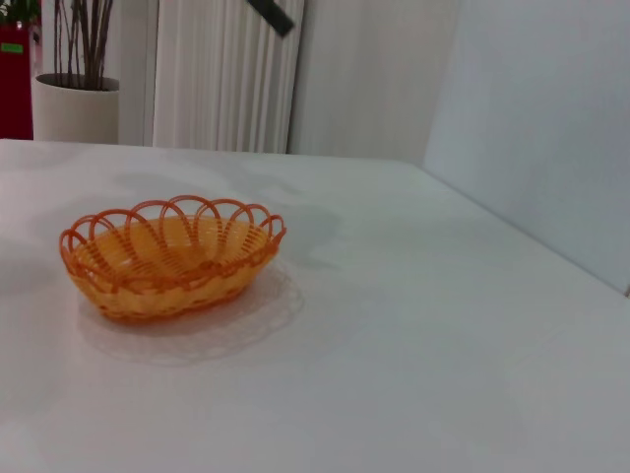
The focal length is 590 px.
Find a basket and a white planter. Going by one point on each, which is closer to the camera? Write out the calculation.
Basket: at (168, 256), depth ≈ 47.3 cm
White planter: at (75, 106), depth ≈ 214.3 cm
Comparison: 47.3 < 214.3
Closer: basket
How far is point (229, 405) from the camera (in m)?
0.330
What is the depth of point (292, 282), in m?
0.480
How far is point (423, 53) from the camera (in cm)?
107.1
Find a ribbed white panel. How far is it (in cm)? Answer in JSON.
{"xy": [222, 73], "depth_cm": 168.9}
